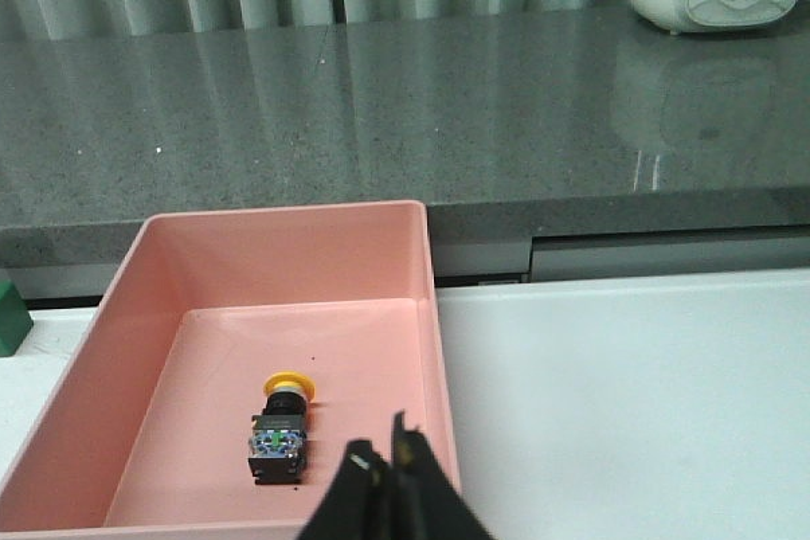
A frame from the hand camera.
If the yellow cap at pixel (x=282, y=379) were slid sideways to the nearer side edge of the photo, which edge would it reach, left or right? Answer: left
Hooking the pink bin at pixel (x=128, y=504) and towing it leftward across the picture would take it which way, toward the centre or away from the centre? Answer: away from the centre
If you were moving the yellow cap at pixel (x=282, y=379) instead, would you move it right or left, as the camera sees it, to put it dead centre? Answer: right
